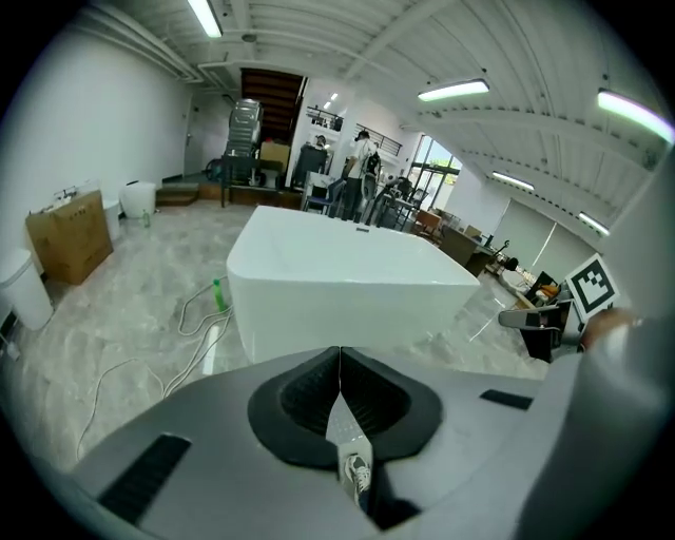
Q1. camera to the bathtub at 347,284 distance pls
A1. Approximately 50.2 cm.

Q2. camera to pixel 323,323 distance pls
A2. Approximately 58.8 cm.

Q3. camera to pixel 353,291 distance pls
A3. Approximately 52.9 cm.

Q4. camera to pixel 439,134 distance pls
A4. Approximately 282.4 cm.

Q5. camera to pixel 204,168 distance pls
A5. Approximately 314.7 cm.

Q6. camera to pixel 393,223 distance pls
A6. Approximately 408.2 cm.

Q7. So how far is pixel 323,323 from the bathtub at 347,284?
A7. Approximately 20.1 cm.

